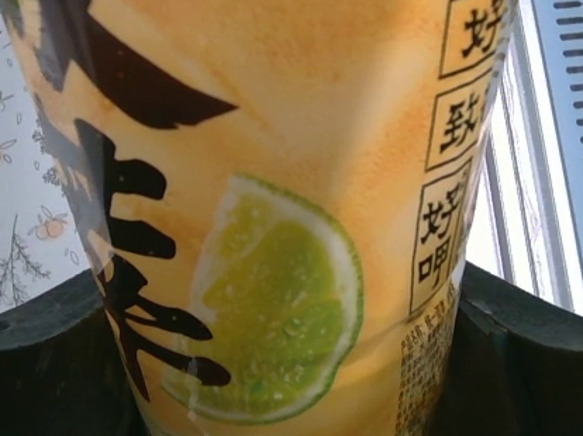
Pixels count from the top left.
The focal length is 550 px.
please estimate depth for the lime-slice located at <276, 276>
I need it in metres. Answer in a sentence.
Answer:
The distance between the lens and the lime-slice located at <276, 276> is 0.064 m.
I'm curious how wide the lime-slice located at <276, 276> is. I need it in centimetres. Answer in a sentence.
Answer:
Side to side, the width of the lime-slice located at <276, 276> is about 2.2 cm.
